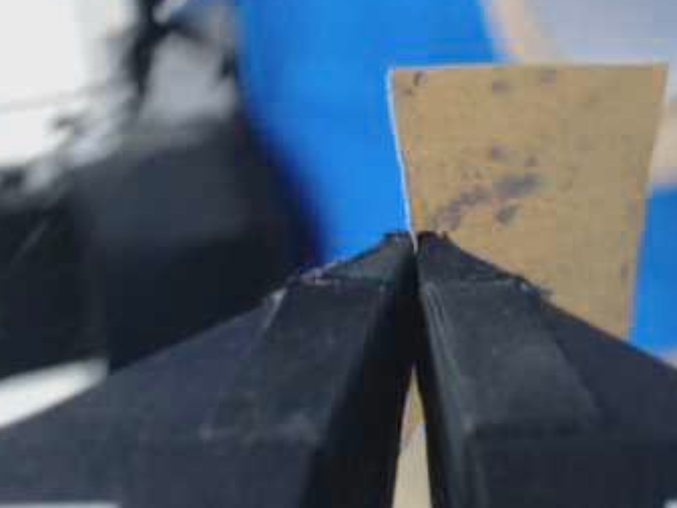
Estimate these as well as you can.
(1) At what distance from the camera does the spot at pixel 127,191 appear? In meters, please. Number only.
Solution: 0.561
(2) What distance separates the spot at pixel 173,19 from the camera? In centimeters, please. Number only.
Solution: 61.7
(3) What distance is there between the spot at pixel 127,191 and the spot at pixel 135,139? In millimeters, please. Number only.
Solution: 38
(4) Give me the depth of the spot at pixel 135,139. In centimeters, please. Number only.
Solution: 59.0
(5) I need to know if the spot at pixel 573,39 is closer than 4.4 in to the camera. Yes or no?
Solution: no
